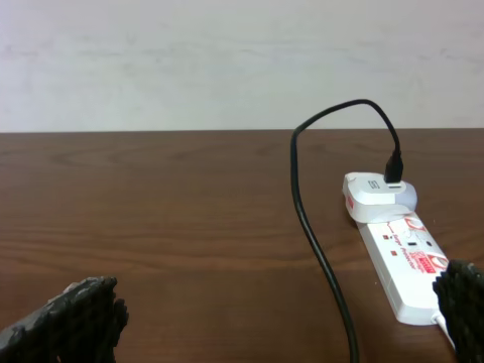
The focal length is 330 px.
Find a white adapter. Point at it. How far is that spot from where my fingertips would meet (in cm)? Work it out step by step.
Where the fingertips would meet: pixel (265, 300), depth ~ 9.5 cm
White adapter: pixel (406, 255), depth ~ 30.3 cm
Ahead = object depth - fingertip depth = 30.3 - 9.5 = 20.8 cm
Right of the fingertips ~ 13.1 cm
Down from the fingertips ~ 3.5 cm
Distance = sqrt(ahead**2 + right**2 + down**2) = sqrt(20.8**2 + 13.1**2 + 3.5**2) = 24.8 cm
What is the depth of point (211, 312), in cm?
28.2
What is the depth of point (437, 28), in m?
0.530
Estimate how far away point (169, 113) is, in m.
0.599
